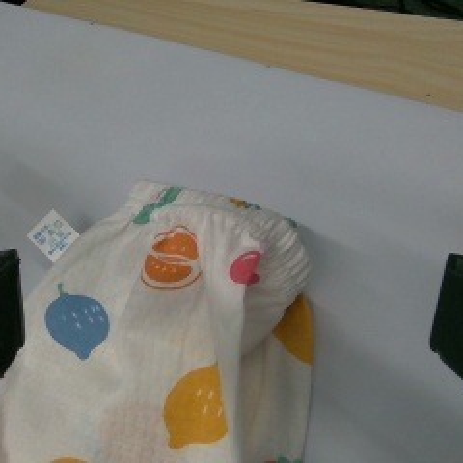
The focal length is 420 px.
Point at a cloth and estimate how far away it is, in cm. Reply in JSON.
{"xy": [159, 375], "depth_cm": 16.4}
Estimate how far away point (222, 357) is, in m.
0.143
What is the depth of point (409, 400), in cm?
15.3
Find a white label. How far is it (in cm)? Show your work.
Position in the image: (53, 236)
Opposite edges: (40, 248), (66, 222)
Size in pixels = √((66 − 40)² + (248 − 222)²) = 37 px
Physical size ≈ 2.0 cm
Distance = focal length × physical size ÷ size in pixels = 420 × 2.0 ÷ 37 = 22.7 cm
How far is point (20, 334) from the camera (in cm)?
8.3
